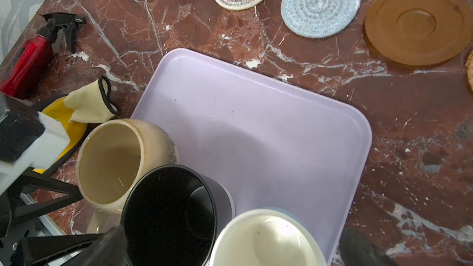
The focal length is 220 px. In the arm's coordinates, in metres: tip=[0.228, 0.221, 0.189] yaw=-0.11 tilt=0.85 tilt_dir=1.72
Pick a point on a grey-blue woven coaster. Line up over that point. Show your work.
Grey-blue woven coaster: pixel (320, 4)
Going straight down, the gripper lands at: (256, 220)
Gap right in the picture ≈ 0.089 m
Gap up in the picture ≈ 0.252 m
Picture right, in the arm's axes = (cos(yaw), sin(yaw)) = (cos(-0.11), sin(-0.11)) = (0.994, -0.110)
Picture up, in the arm's axes = (-sin(yaw), cos(yaw)) = (0.110, 0.994)
Move = gap right × picture right + gap up × picture up = 0.089 × (0.994, -0.110) + 0.252 × (0.110, 0.994) = (0.116, 0.241) m
New position = tip + move = (0.228, 0.221) + (0.116, 0.241) = (0.344, 0.462) m
Distance to move = √(0.116² + 0.241²) = 0.267 m
Lined up already (within 0.02 m)? 0.267 ≥ 0.02, so no
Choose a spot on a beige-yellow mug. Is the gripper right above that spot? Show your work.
Beige-yellow mug: pixel (127, 147)
Going straight down, the gripper lands at: (256, 220)
Gap right in the picture ≈ -0.165 m
Gap up in the picture ≈ 0.070 m
Picture right, in the arm's axes = (cos(yaw), sin(yaw)) = (cos(-0.11), sin(-0.11)) = (0.994, -0.110)
Picture up, in the arm's axes = (-sin(yaw), cos(yaw)) = (0.110, 0.994)
Move = gap right × picture right + gap up × picture up = -0.165 × (0.994, -0.110) + 0.070 × (0.110, 0.994) = (-0.156, 0.088) m
New position = tip + move = (0.228, 0.221) + (-0.156, 0.088) = (0.072, 0.309) m
Distance to move = √((-0.156)² + 0.088²) = 0.179 m
Lined up (within 0.02 m)? 0.179 ≥ 0.02, so no
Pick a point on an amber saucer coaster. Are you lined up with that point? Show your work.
Amber saucer coaster: pixel (419, 22)
Going straight down, the gripper lands at: (256, 220)
Gap right in the picture ≈ 0.195 m
Gap up in the picture ≈ 0.200 m
Picture right, in the arm's axes = (cos(yaw), sin(yaw)) = (cos(-0.11), sin(-0.11)) = (0.994, -0.110)
Picture up, in the arm's axes = (-sin(yaw), cos(yaw)) = (0.110, 0.994)
Move = gap right × picture right + gap up × picture up = 0.195 × (0.994, -0.110) + 0.200 × (0.110, 0.994) = (0.216, 0.177) m
New position = tip + move = (0.228, 0.221) + (0.216, 0.177) = (0.444, 0.398) m
Distance to move = √(0.216² + 0.177²) = 0.279 m
Lined up (within 0.02 m)? 0.279 ≥ 0.02, so no
